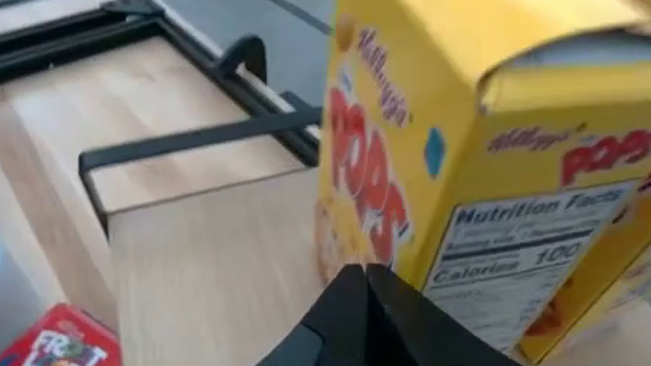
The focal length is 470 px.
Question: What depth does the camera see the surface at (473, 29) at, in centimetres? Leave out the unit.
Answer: 7.3

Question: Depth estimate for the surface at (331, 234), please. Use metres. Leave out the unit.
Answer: 0.158

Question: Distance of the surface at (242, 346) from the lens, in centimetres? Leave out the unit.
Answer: 16.0

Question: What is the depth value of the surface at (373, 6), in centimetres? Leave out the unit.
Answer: 9.7

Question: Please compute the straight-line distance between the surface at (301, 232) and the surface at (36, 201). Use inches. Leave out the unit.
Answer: 11.7

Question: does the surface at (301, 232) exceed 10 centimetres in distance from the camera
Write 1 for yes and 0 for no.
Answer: 1

